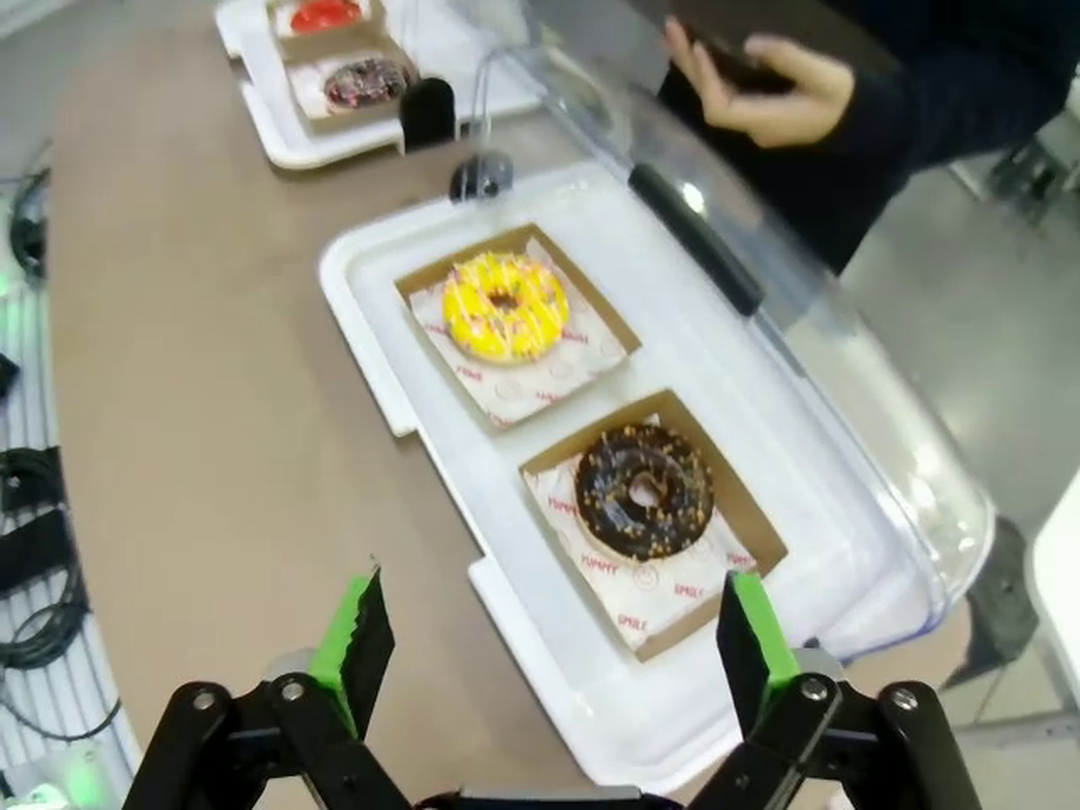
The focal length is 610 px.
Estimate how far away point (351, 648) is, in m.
0.11
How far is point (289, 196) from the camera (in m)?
0.51
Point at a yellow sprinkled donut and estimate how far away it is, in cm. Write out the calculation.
Position in the image: (503, 302)
Opposite edges: (444, 307), (567, 307)
Span in pixels = 567 - 444 = 123 px
Physical span ≈ 9.0 cm
Depth = focal length · physical span / span in pixels = 610 · 9.0 / 123 = 44.6 cm
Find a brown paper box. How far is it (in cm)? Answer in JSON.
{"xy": [736, 505], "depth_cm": 40.0}
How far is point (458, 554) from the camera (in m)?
0.39
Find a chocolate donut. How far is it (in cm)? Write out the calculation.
Position in the image: (643, 481)
Opposite edges: (578, 501), (712, 482)
Span in pixels = √((712 - 578)² + (501 - 482)²) = 135 px
Physical span ≈ 8.8 cm
Depth = focal length · physical span / span in pixels = 610 · 8.8 / 135 = 39.8 cm
